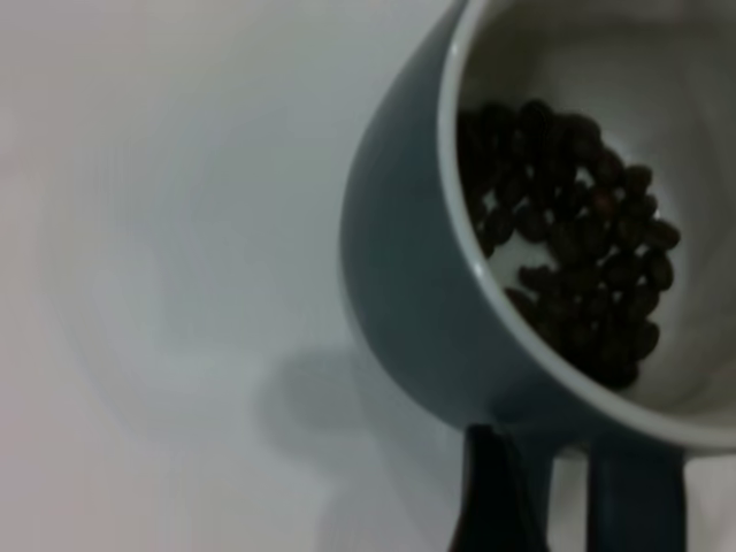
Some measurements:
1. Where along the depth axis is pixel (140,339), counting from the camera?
16.7 cm.
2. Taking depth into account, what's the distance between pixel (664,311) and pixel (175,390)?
12.3 cm.
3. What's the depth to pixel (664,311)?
17.8 cm.
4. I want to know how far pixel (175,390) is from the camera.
16.6 cm.
